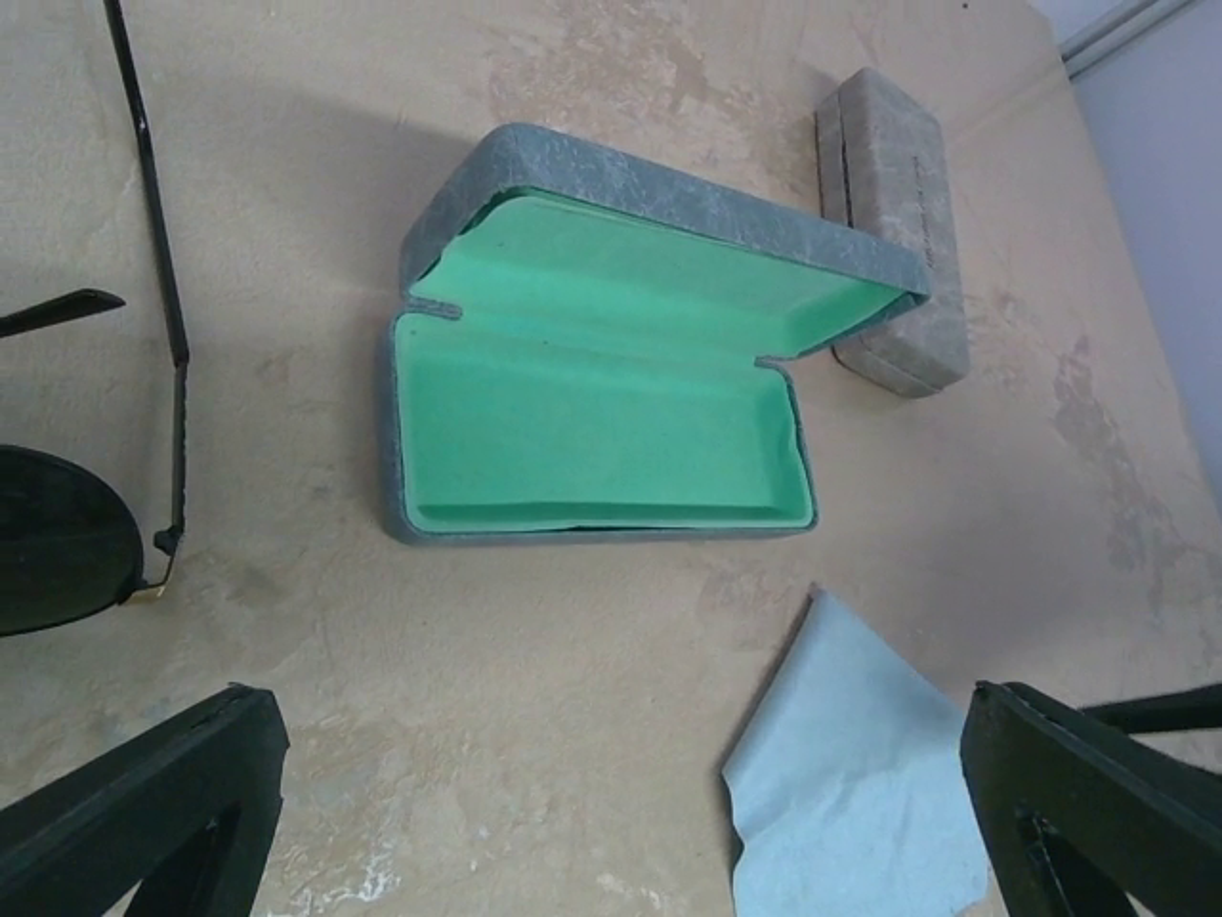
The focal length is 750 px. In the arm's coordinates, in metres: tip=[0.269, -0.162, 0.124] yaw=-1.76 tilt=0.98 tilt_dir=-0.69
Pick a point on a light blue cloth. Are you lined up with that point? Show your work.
Light blue cloth: at (854, 822)
Going straight down, the gripper lands at: (354, 739)
Offset right in the picture ≈ 0.185 m
Offset up in the picture ≈ -0.029 m
Picture right, in the arm's axes = (cos(yaw), sin(yaw)) = (cos(-1.76), sin(-1.76)) = (-0.188, -0.982)
Picture up, in the arm's axes = (-sin(yaw), cos(yaw)) = (0.982, -0.188)
Move = offset right × picture right + offset up × picture up = 0.185 × (-0.188, -0.982) + (-0.029) × (0.982, -0.188) = (-0.063, -0.176) m
New position = tip + move = (0.269, -0.162) + (-0.063, -0.176) = (0.206, -0.338) m
Length of the move = √((-0.063)² + (-0.176)²) = 0.187 m
Lined up (within 0.02 m)? 0.187 ≥ 0.02, so no
